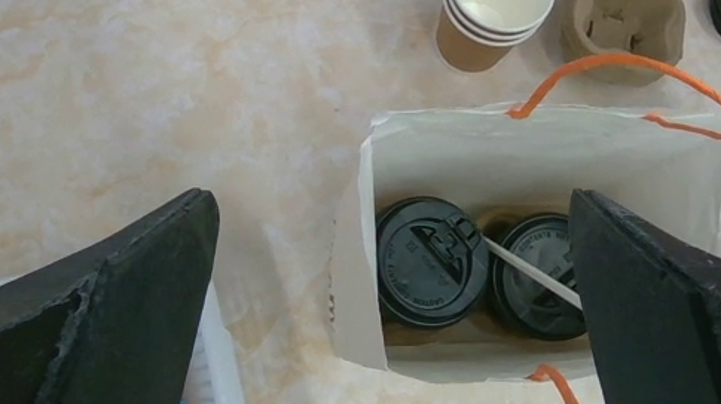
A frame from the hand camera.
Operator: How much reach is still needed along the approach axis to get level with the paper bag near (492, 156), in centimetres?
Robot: 15.5 cm.
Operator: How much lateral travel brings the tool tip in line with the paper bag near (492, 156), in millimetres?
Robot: Right: 61 mm.
